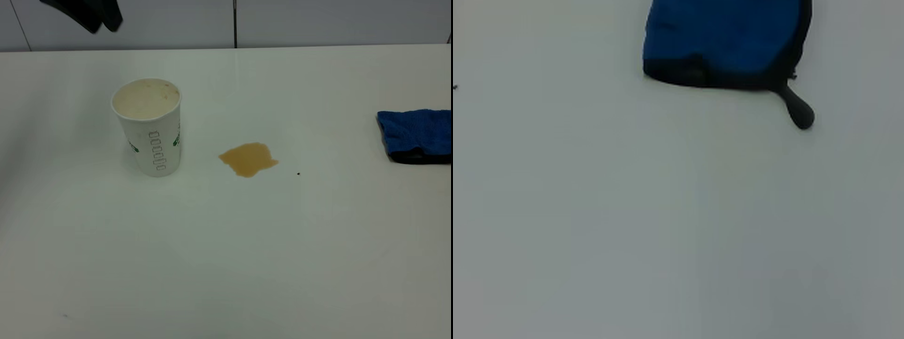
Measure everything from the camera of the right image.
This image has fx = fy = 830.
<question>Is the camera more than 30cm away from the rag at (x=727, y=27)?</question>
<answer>yes</answer>
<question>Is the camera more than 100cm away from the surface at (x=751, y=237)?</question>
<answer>no</answer>
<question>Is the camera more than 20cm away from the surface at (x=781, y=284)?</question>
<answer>yes</answer>
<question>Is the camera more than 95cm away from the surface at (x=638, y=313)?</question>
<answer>no</answer>
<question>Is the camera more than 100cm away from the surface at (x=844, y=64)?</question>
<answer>no</answer>
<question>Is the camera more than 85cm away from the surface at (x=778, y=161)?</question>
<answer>no</answer>
